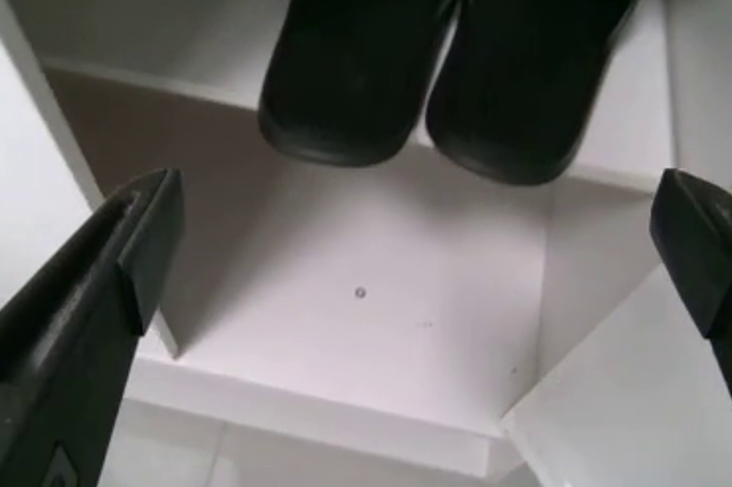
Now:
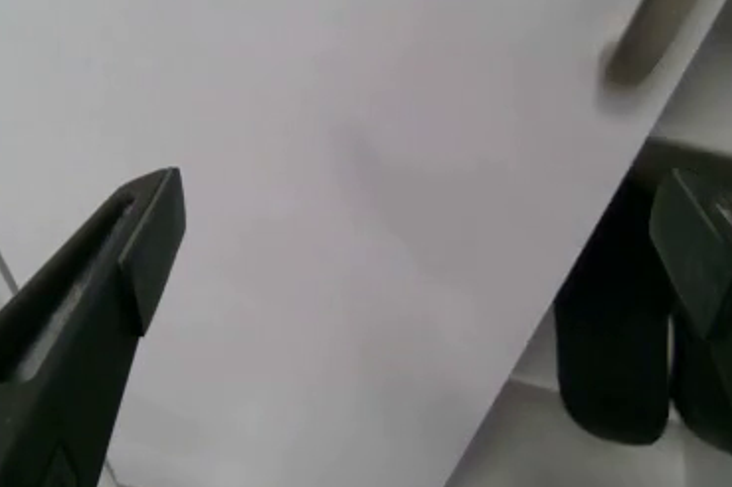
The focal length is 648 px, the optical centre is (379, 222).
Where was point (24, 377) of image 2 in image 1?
on the gripper
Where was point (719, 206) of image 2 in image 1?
on the gripper
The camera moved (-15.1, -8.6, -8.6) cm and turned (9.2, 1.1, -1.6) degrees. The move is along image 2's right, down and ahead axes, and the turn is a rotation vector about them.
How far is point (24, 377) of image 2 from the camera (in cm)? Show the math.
Match in image 1: it moves with the camera, so can't triangulate
Depth: about 7.7 cm
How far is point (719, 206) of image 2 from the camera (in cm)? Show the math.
Match in image 1: it moves with the camera, so can't triangulate
Depth: about 10.7 cm
